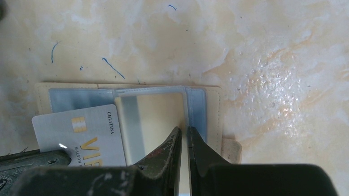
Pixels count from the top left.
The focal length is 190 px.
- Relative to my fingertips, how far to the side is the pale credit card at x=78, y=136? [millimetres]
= 80 left
